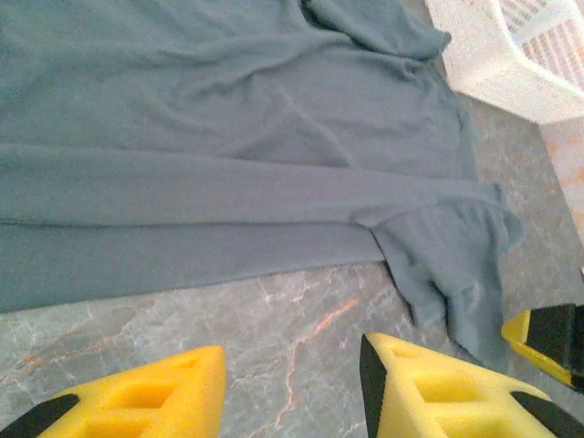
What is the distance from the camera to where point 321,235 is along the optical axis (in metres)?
0.321

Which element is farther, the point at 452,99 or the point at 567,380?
the point at 452,99

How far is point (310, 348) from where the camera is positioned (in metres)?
0.282

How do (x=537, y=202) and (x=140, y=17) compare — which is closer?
(x=140, y=17)

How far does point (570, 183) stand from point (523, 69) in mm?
352

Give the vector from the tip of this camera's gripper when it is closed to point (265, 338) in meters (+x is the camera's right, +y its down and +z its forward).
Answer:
(-0.017, 0.053, 0.172)

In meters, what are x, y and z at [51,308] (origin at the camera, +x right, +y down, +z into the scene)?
(-0.136, 0.051, 0.205)

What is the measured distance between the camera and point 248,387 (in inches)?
9.79

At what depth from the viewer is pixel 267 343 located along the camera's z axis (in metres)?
0.265

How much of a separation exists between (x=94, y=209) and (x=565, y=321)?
409 mm

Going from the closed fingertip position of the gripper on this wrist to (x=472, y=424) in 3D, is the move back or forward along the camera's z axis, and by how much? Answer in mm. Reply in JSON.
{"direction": "back", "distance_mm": 35}

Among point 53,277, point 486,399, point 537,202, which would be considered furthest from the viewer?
point 537,202

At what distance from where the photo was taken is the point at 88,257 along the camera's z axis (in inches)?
8.75

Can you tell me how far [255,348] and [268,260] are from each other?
6.6 centimetres

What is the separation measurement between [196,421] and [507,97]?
2.059ft

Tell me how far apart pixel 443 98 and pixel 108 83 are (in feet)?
1.430

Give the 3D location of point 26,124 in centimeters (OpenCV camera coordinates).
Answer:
(-16.7, -6.1, 22.7)

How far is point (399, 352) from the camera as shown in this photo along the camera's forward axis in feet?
0.266

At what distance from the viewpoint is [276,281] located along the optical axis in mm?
285

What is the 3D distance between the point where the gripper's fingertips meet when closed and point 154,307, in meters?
0.167

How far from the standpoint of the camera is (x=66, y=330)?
0.205 m

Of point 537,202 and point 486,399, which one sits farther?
point 537,202

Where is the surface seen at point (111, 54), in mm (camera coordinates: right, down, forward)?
(-134, -126, 271)

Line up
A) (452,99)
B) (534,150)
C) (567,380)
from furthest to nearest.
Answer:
(534,150)
(452,99)
(567,380)

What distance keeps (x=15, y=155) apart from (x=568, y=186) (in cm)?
83.3

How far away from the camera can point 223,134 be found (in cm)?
30.1

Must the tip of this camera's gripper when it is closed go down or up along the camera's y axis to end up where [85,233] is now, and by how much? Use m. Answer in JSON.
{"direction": "up", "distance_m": 0.026}
